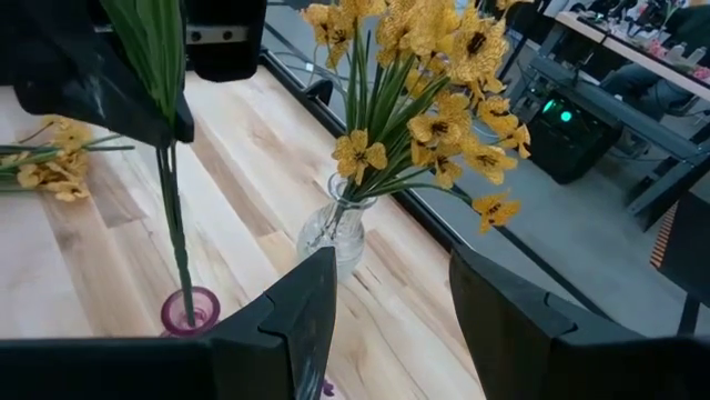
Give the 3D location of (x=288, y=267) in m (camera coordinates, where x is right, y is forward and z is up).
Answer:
(-0.083, 0.428, -0.076)

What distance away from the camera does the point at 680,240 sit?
2589 millimetres

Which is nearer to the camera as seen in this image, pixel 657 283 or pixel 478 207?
pixel 478 207

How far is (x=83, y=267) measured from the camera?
0.36 m

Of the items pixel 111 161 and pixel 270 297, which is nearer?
pixel 270 297

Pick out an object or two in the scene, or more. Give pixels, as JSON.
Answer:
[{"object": "small purple vase", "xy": [190, 311]}, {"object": "clear vase", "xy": [336, 231]}]

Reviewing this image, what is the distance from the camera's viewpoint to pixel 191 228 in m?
0.42

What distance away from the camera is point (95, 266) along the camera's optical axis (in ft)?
1.18

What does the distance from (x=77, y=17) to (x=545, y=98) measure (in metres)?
3.07

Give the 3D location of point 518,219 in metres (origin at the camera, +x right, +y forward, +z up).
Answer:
(0.975, 2.187, -0.097)

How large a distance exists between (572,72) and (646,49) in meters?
0.46

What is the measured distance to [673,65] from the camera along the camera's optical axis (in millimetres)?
2267

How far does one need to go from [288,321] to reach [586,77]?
3.39m

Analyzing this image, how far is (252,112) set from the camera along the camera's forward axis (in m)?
0.61

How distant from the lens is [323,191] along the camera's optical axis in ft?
1.75

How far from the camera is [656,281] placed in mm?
2162

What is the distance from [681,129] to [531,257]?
1.63 meters

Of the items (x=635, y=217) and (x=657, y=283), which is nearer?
(x=657, y=283)
